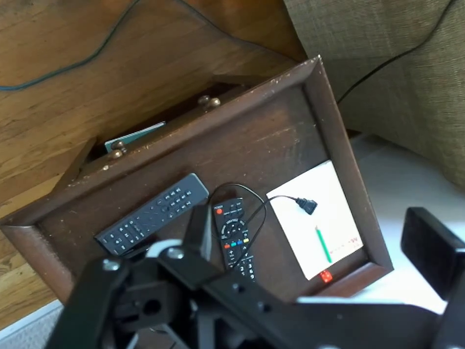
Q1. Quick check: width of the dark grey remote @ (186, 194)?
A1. A gripper closing on the dark grey remote @ (186, 194) needs an opening of about 4.4 centimeters.

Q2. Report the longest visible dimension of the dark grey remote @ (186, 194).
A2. Taking its longest dimension, the dark grey remote @ (186, 194) measures about 17.3 centimeters.

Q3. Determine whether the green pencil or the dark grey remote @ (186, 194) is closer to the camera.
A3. Comparing the green pencil with the dark grey remote @ (186, 194), the nearer to the camera is the dark grey remote.

